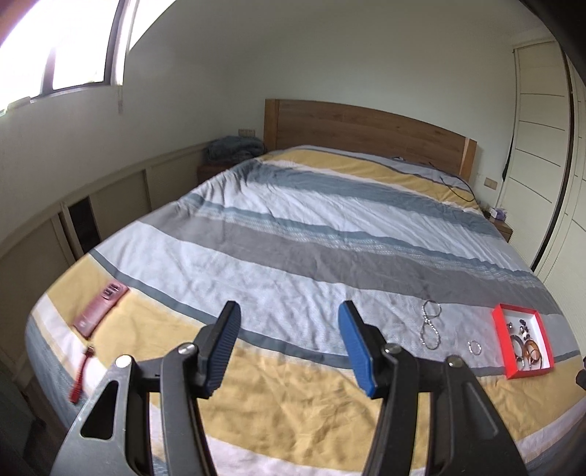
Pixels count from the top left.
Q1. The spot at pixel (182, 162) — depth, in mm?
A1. 1505

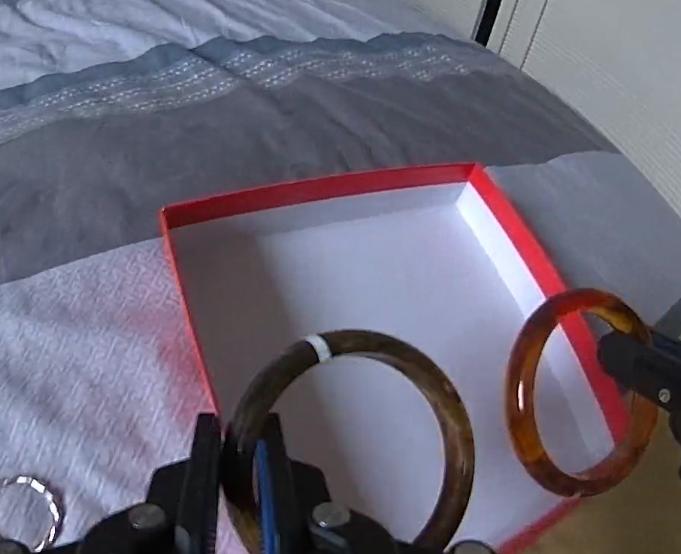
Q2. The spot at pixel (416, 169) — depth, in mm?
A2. 275

